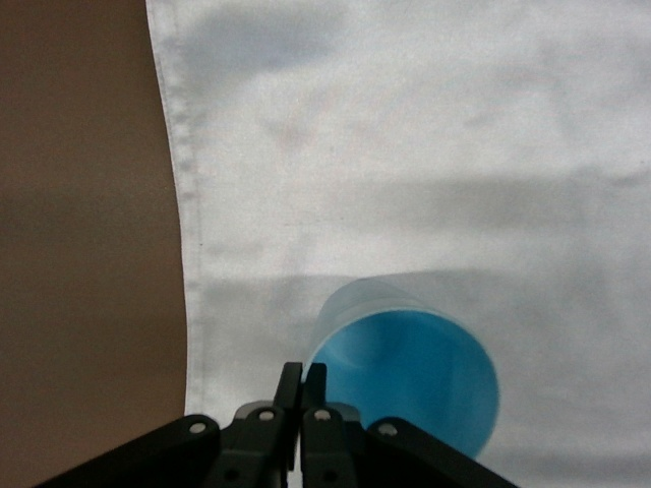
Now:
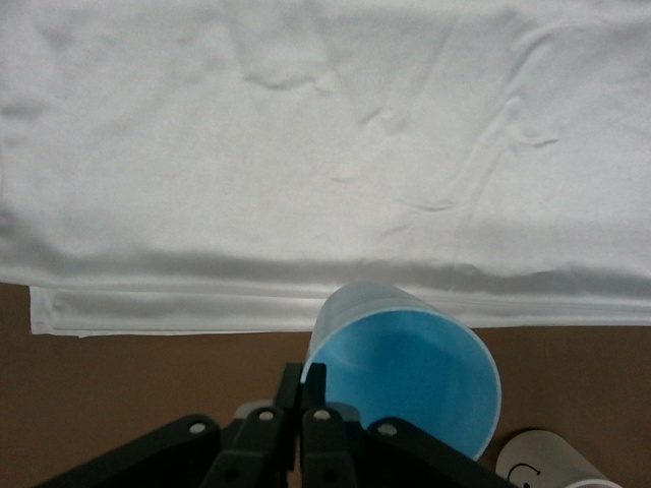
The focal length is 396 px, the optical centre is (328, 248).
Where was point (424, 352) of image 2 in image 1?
moved
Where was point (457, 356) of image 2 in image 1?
moved
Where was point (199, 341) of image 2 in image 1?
out of view
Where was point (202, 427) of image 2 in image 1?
on the gripper
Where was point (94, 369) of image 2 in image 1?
out of view
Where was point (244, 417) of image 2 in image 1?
on the gripper
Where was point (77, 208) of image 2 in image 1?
hidden
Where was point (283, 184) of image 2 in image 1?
[630, 332]
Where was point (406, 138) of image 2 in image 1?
out of view
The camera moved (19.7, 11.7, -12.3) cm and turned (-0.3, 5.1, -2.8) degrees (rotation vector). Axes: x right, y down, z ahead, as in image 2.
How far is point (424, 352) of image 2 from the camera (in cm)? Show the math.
Same point in image 1: it moved, so can't triangulate
Depth by eye: about 21.3 cm
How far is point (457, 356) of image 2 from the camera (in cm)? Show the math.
Same point in image 1: it moved, so can't triangulate
Depth by eye: about 18.5 cm
